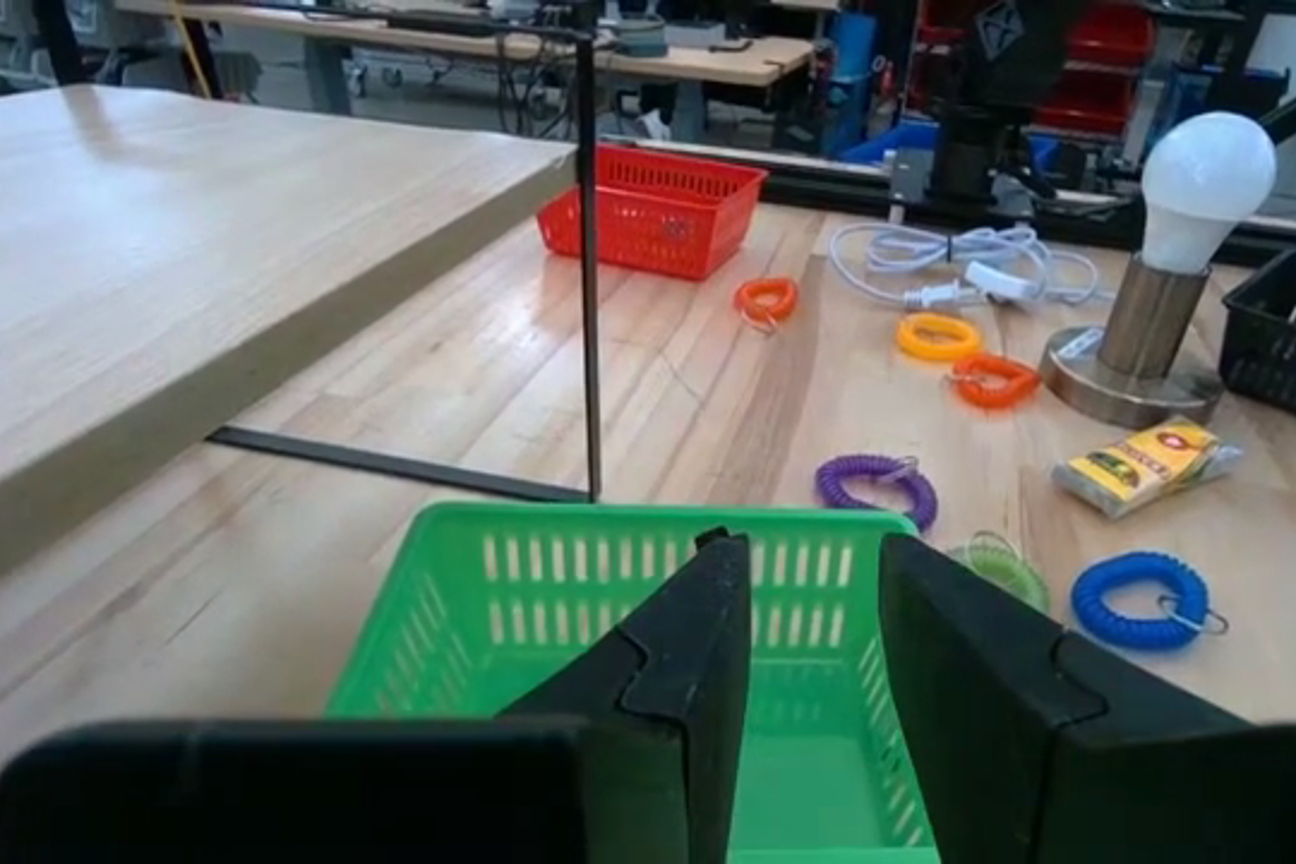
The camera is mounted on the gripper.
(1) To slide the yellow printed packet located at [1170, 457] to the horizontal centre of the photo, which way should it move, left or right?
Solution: left
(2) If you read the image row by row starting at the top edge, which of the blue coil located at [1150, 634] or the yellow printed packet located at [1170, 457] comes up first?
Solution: the yellow printed packet
